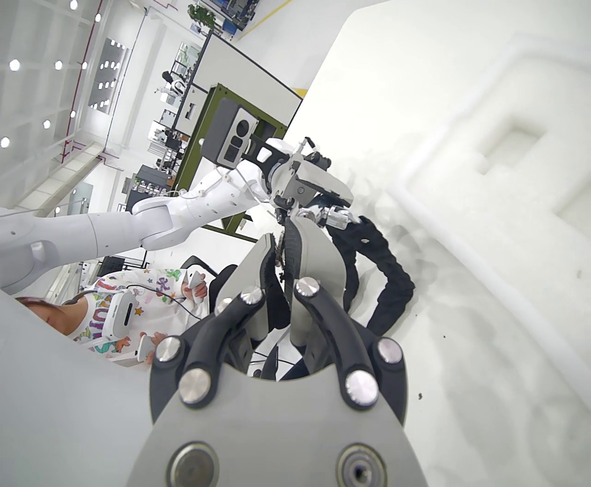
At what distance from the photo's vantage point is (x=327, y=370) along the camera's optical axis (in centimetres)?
6.3

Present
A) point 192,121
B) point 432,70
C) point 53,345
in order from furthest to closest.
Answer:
1. point 192,121
2. point 432,70
3. point 53,345

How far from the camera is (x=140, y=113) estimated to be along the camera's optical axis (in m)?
5.26

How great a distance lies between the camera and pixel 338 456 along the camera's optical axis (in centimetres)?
4.5

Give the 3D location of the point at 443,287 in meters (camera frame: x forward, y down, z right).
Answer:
(0.235, 0.059, 0.173)

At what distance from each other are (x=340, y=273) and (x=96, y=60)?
283.68 inches

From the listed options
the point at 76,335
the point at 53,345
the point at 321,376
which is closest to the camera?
the point at 321,376

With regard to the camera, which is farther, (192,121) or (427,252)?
(192,121)

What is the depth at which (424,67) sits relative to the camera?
0.31 meters

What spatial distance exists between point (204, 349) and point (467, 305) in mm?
259

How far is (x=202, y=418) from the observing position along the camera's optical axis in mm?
49

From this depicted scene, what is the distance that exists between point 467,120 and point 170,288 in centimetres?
100.2

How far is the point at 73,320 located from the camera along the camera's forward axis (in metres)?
0.69

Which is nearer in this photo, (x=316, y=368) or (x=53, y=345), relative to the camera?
(x=316, y=368)

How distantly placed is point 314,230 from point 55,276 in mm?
6103

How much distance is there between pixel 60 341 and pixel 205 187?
0.998ft

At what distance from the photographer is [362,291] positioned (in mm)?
319

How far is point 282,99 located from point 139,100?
5.42m

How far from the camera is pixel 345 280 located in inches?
3.92

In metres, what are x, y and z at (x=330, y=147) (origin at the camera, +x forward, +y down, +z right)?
(0.454, -0.181, 0.087)

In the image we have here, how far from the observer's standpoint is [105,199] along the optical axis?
5.41 metres

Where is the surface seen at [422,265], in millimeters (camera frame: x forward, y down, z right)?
(259, 38, 163)

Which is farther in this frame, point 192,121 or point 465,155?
point 192,121
